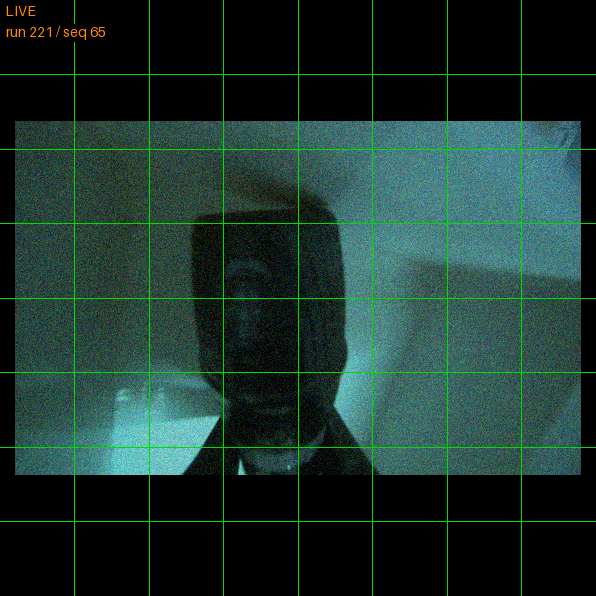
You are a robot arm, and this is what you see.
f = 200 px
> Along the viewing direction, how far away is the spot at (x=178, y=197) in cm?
6.7 cm.
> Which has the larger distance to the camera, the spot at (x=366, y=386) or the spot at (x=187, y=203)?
The spot at (x=366, y=386).
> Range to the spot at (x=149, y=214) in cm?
6.7 cm.
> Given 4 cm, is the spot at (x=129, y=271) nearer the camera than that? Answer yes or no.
No.
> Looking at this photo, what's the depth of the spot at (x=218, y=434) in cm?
6.5 cm.
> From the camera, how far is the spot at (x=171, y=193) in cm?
6.7 cm.
